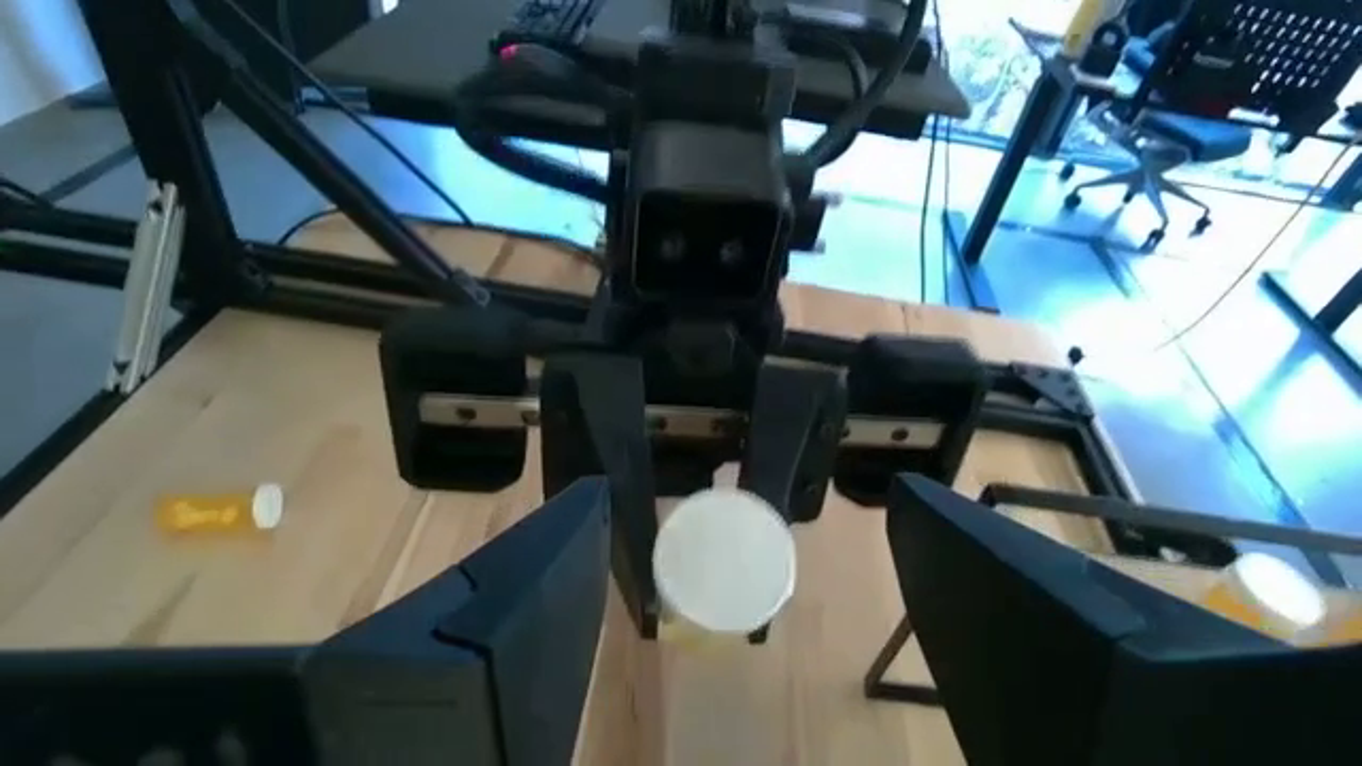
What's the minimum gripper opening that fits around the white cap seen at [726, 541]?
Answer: I'd put it at 0.028 m.
